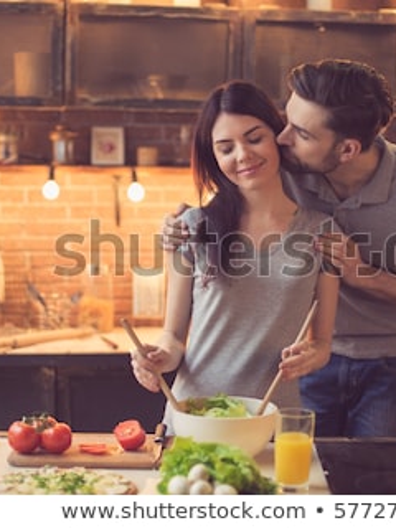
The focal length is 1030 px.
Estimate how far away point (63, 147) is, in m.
4.168
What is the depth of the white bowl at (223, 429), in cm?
200.4
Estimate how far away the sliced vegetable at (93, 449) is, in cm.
211.7
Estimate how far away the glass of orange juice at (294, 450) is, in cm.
191.1
